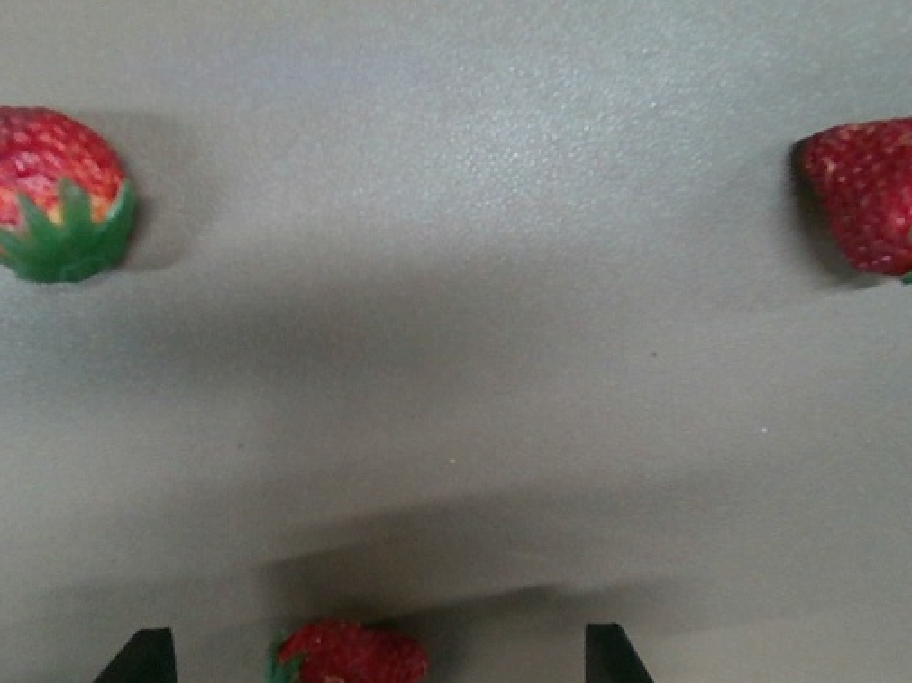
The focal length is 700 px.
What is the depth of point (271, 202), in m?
0.146
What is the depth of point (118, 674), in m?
0.129
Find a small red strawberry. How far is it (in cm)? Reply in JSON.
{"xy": [905, 186], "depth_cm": 12.4}
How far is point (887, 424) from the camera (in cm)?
15.7
